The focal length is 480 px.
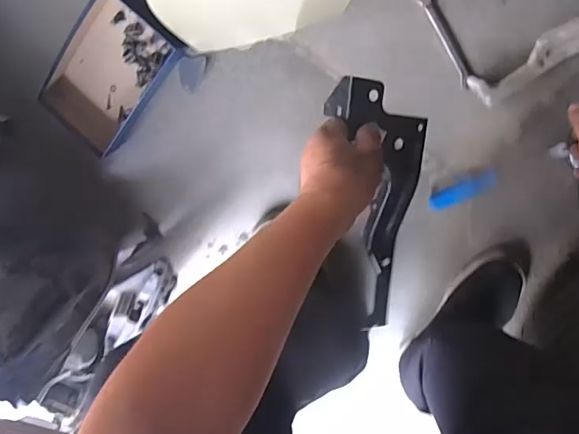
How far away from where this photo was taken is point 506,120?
0.593m

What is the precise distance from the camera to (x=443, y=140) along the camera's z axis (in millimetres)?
640

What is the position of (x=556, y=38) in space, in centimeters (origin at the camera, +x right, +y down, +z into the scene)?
(31.4, -24.6, 51.2)

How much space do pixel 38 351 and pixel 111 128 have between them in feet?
1.173

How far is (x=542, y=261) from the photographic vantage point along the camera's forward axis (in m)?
0.664

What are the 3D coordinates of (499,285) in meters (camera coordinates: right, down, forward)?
(0.310, 0.095, 0.659)

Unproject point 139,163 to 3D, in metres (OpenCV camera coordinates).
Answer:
(-0.246, -0.096, 0.766)

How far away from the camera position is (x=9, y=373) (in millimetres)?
610

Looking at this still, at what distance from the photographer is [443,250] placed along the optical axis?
2.304 feet

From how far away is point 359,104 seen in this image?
0.480 metres

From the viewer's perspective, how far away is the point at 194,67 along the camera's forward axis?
67.1 cm

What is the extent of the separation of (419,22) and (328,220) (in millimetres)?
341

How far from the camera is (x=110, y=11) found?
0.658 metres

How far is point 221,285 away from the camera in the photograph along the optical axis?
12.14 inches
